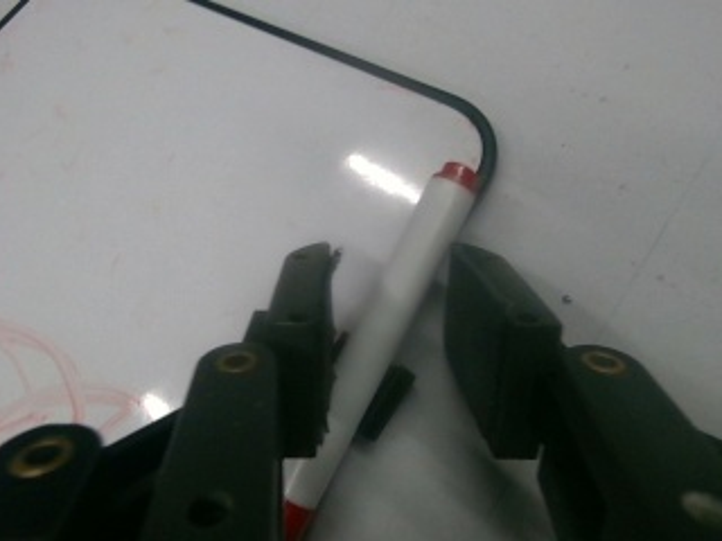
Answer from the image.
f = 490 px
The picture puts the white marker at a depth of 11.3 cm.
